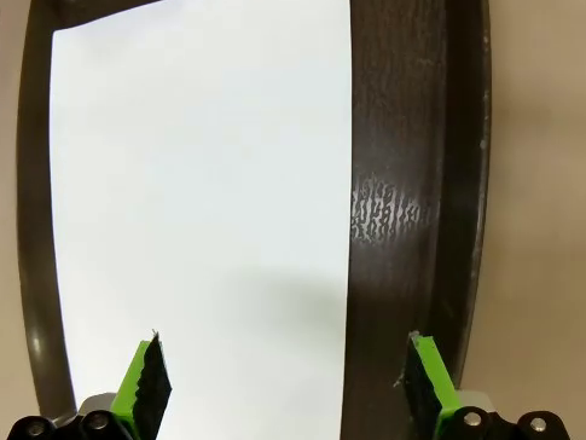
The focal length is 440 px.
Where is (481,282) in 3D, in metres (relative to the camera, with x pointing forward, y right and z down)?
(0.184, 0.084, 0.028)

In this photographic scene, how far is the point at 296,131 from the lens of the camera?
0.208 m

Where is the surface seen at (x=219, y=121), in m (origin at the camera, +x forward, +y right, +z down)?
(0.226, -0.039, -0.052)

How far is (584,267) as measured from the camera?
0.162m

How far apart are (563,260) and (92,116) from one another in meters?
0.284

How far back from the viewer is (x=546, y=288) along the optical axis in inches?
6.74

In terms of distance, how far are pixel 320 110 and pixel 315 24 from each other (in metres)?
0.043

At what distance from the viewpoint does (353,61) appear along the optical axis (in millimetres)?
192

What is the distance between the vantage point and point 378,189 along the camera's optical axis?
0.193 metres

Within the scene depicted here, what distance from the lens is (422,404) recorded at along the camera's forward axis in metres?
0.131

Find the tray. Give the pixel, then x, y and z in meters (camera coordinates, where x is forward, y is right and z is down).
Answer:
(413, 155), at (0.186, 0.053, -0.028)

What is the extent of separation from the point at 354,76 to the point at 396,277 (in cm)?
9.3

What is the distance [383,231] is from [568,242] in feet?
0.276

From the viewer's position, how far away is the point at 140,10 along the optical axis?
0.241 m

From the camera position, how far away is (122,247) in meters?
0.266

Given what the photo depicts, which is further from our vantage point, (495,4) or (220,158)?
(220,158)

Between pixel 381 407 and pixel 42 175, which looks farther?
pixel 42 175

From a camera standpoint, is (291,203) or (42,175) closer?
(291,203)
